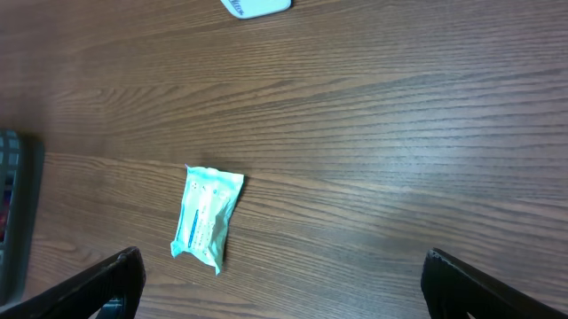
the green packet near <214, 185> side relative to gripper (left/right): left
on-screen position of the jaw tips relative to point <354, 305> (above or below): above
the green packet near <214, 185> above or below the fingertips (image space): above
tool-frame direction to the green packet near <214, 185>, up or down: down
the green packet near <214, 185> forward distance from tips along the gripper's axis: 24.8 centimetres
